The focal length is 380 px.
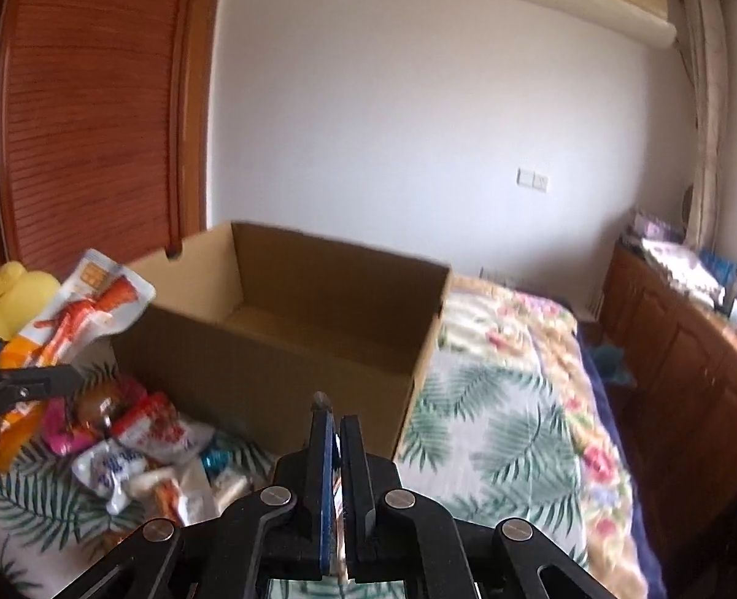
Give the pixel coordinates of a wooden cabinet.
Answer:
(711, 377)

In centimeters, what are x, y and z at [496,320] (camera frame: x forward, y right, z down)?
(117.4, 41.6, 6.4)

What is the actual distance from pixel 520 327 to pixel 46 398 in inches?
47.84

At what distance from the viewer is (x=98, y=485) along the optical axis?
0.21 meters

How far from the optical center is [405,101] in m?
1.82

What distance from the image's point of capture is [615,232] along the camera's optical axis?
1809 millimetres

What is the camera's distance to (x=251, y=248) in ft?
1.60

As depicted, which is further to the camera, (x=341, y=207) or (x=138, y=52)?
(x=341, y=207)

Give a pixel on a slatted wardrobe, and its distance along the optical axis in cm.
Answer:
[67,101], 66.1 cm

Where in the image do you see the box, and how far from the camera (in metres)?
[251,383], 0.256 metres

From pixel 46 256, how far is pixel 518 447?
1.11 m

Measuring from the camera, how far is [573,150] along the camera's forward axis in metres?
1.71

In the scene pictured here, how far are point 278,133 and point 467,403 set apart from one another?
2.06 metres

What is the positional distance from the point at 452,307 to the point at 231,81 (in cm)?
189.7

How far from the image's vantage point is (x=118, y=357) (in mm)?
312

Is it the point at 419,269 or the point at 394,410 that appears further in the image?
the point at 419,269

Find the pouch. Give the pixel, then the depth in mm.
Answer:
[91, 304], 200 mm

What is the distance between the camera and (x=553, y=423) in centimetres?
38.1

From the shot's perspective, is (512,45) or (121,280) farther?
(512,45)

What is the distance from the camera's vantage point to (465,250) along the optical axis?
82.31 inches

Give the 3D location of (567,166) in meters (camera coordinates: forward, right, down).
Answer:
(1.755, 1.088, -0.728)

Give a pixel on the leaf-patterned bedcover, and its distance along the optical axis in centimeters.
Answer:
(496, 408), 39.6 centimeters
